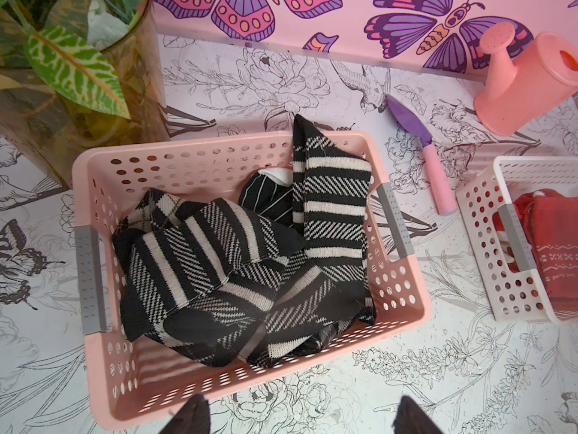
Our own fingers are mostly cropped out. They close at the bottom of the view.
In the left-right direction, the black-and-white socks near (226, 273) are displaced from the claw by 7.1 cm to the left.
The forward distance from the fingertips along the tool axis to the pink basket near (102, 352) is 9.0 cm.
The TCP must translate sideways to align with the pink basket, by 14.3 cm to the left.
